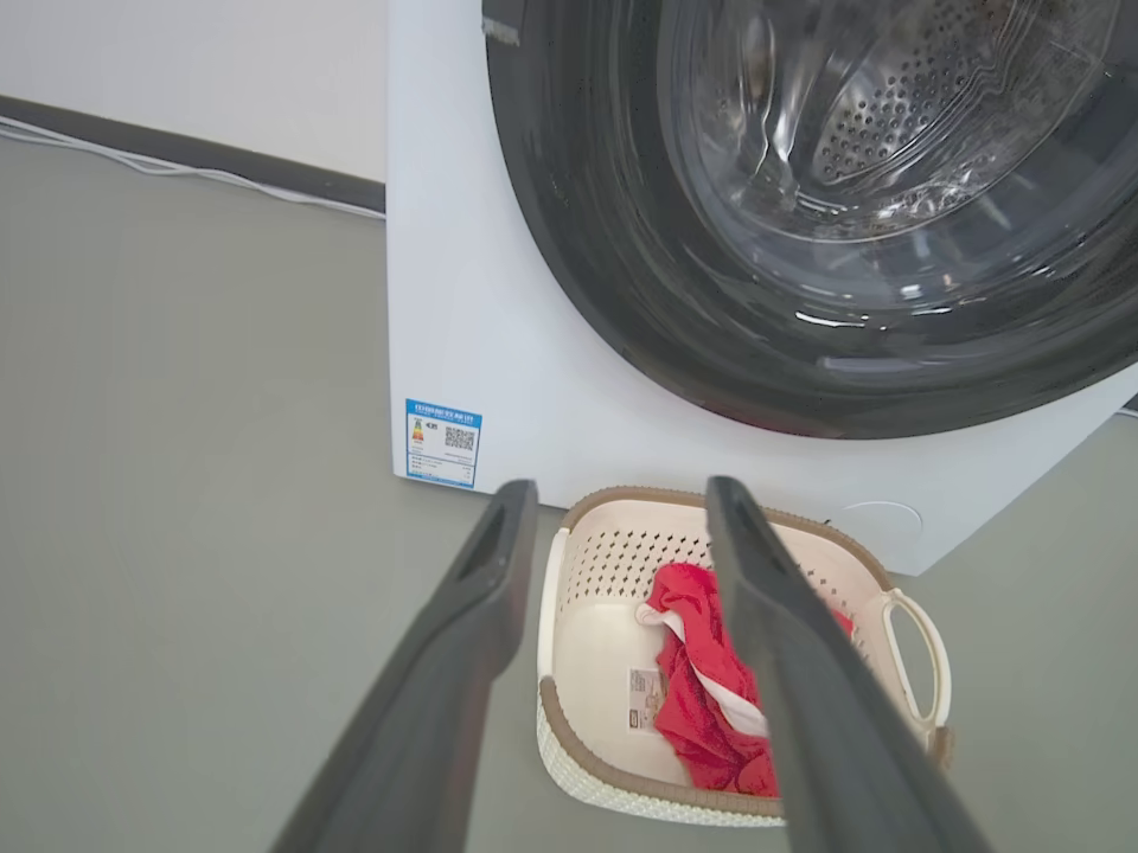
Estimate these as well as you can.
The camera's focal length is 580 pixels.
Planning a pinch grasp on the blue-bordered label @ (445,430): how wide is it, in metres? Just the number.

0.074

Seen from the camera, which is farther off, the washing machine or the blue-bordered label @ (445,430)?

blue-bordered label

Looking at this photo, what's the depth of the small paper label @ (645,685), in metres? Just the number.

0.535

